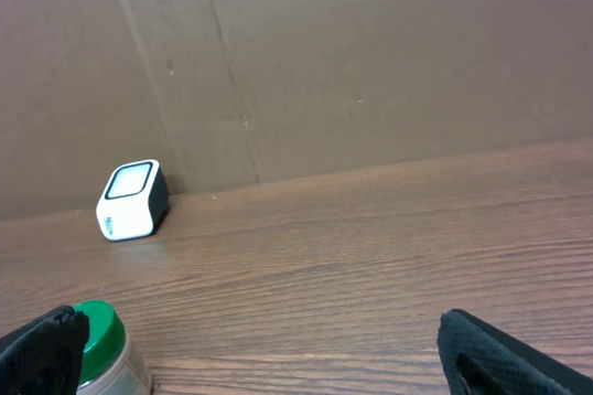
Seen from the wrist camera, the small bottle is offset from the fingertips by 11.2 cm left.
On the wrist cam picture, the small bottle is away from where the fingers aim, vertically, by 15.1 cm down.
